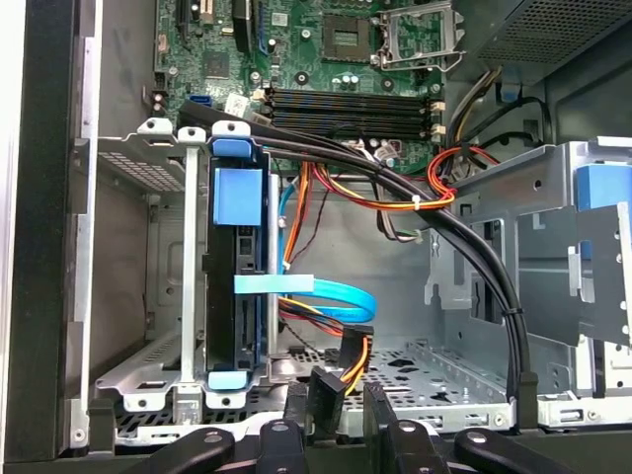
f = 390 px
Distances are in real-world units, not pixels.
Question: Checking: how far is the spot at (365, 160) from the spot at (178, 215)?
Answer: approx. 16.5 cm

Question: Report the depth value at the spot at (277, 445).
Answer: approx. 9.6 cm

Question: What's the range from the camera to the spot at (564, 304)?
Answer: approx. 20.0 cm

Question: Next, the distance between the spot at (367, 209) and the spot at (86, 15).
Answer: approx. 24.6 cm

